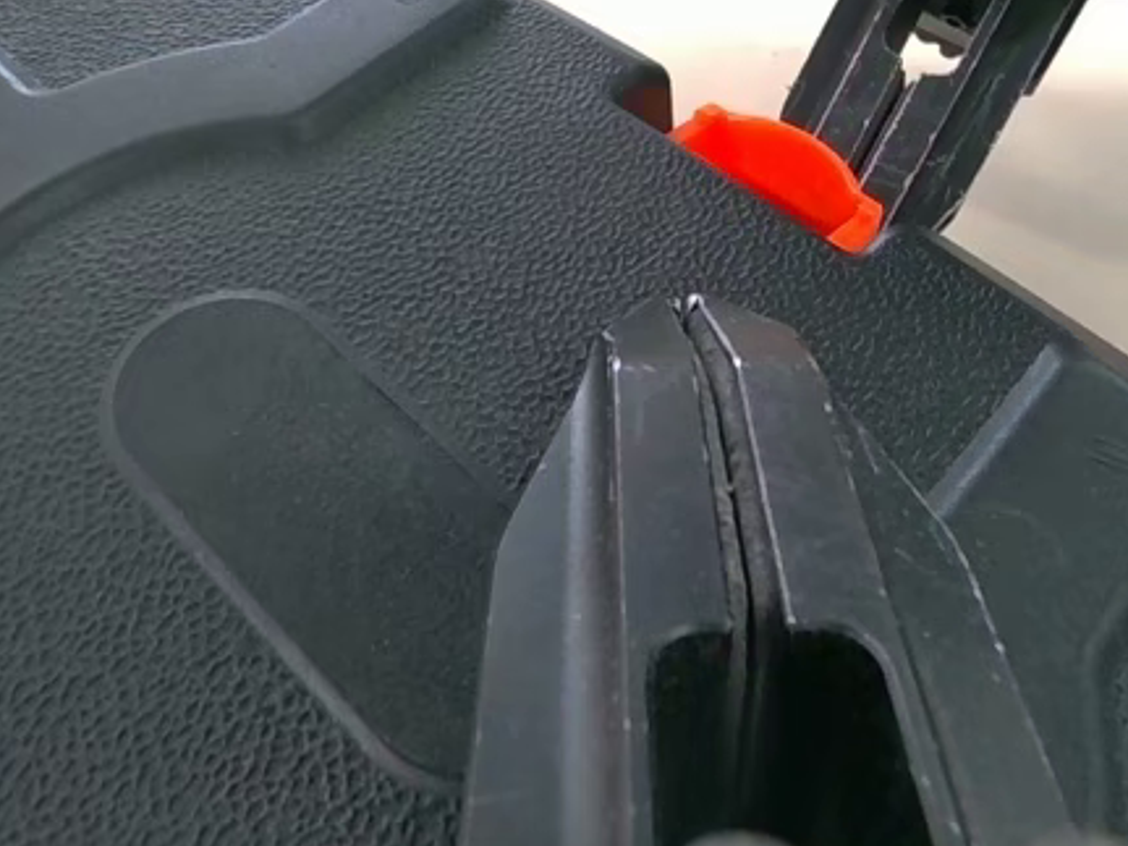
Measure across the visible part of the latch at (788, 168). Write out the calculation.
Physical span ≈ 2.8 cm
Edge pixels: (698, 110), (881, 228)
Span in pixels = √((881 − 698)² + (228 − 110)²) = 218 px
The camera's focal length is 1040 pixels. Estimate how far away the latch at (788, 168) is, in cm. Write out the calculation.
Distance = focal length × physical span / span in pixels = 1040 × 2.8 / 218 = 13.4 cm
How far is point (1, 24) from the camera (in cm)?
14.3
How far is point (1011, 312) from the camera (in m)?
0.119
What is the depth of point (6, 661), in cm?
8.8
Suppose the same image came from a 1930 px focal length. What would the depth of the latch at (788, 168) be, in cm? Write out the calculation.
Distance = focal length × physical span / span in pixels = 1930 × 2.8 / 218 = 24.8 cm
